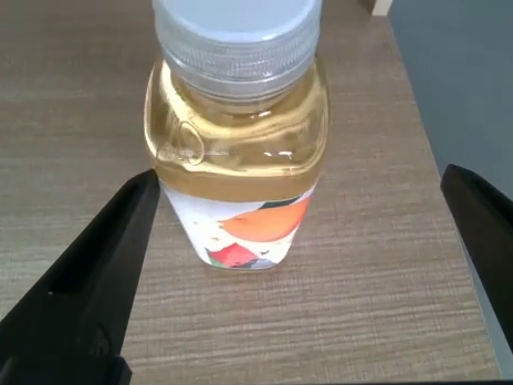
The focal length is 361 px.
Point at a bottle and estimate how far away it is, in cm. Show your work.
Pixel: (235, 166)
Edges: (144, 134), (326, 134)
Size in pixels = 326 - 144 = 182 px
True size: about 6.0 cm
Distance = focal length * true size / size in pixels = 361 * 6.0 / 182 = 11.9 cm
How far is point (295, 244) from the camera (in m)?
0.247
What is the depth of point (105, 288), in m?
0.079
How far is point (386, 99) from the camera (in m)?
0.309
